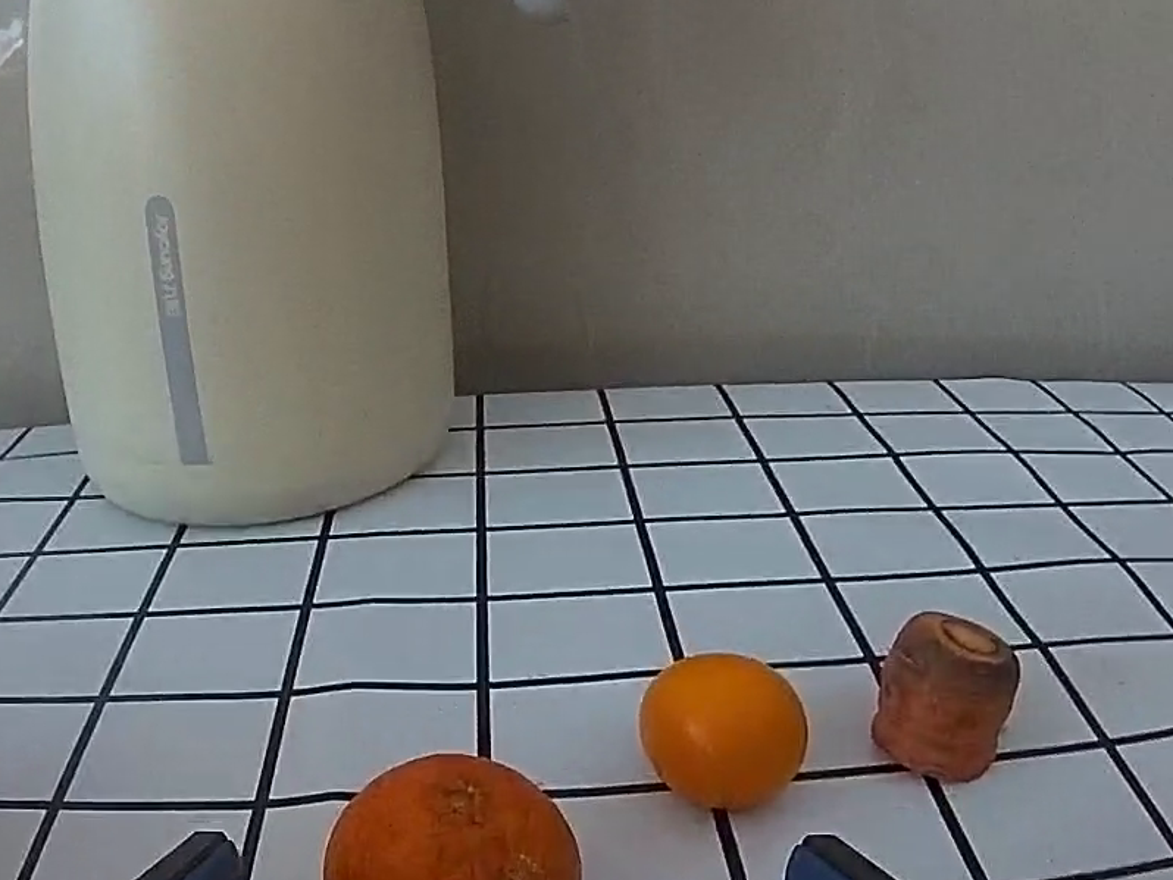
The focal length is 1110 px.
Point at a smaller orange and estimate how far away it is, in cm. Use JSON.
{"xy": [723, 730], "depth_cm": 20.5}
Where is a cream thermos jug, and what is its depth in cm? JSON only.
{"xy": [225, 28], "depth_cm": 26.5}
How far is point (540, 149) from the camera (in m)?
0.41
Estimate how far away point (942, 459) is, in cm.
36.2
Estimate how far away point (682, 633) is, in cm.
27.5
